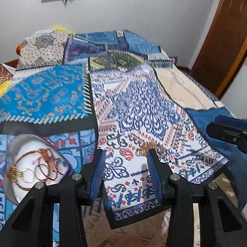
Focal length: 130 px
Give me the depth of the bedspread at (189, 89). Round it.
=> roughly 32 centimeters
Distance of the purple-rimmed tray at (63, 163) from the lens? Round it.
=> roughly 14 centimeters
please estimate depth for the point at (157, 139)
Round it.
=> roughly 17 centimeters
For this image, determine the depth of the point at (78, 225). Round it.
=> roughly 4 centimeters
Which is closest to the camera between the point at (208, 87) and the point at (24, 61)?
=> the point at (24, 61)
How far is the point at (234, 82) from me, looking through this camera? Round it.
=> roughly 82 centimeters
